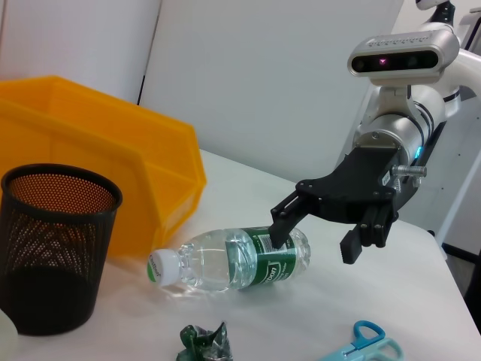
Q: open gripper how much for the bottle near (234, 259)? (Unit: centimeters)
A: About 5.8 centimeters.
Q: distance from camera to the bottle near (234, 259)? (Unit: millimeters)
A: About 426 millimeters.
